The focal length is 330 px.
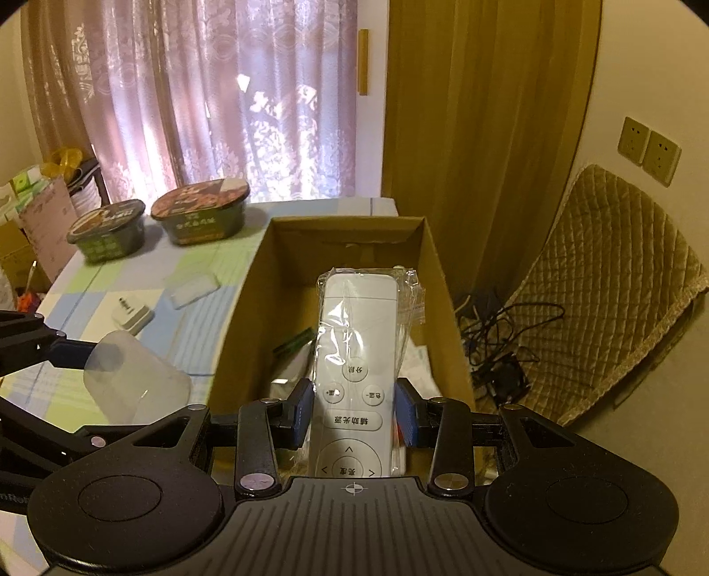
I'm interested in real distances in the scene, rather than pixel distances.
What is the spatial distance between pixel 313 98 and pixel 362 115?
1.255ft

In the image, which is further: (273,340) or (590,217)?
(590,217)

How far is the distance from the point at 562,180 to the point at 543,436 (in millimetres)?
873

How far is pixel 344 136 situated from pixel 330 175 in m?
0.21

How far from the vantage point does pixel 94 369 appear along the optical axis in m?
0.15

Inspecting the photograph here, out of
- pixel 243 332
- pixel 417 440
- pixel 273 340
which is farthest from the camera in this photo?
pixel 273 340

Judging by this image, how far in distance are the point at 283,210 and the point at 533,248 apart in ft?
2.29

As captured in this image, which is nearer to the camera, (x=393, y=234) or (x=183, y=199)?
(x=393, y=234)

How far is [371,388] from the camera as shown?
0.14 meters

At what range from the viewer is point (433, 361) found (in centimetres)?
37.6

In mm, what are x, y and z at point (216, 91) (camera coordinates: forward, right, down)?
(1156, -611, -963)

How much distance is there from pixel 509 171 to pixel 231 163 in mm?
1282

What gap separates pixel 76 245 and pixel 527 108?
1.03 m

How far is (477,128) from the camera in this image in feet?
2.00

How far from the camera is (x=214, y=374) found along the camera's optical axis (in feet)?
0.84

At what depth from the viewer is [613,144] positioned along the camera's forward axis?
497mm

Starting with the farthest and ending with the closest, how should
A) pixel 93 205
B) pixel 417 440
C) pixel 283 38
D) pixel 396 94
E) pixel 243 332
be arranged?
pixel 93 205, pixel 283 38, pixel 396 94, pixel 243 332, pixel 417 440

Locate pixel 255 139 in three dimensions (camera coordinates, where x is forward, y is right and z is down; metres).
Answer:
(1.380, -0.462, -0.792)

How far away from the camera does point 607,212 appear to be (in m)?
0.52

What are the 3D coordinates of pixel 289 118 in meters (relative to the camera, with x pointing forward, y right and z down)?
(1.310, -0.287, -0.851)

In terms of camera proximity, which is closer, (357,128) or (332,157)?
(357,128)

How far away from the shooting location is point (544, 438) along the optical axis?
0.241 ft

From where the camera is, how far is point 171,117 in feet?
3.85
